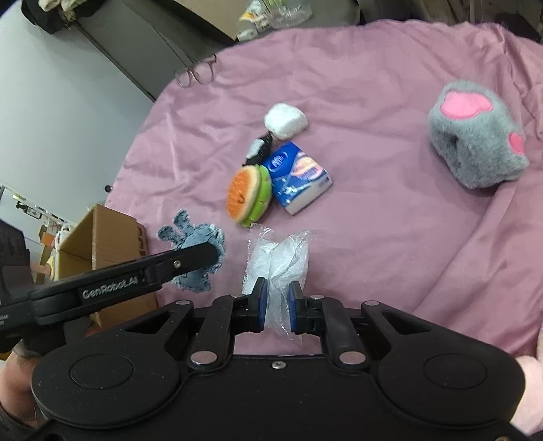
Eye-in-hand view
1. how wide the blue tissue pack is? No need to be exact.
5 centimeters.
2. In this image, which is closer: the box seen at (108, 237) or the blue tissue pack?
The blue tissue pack.
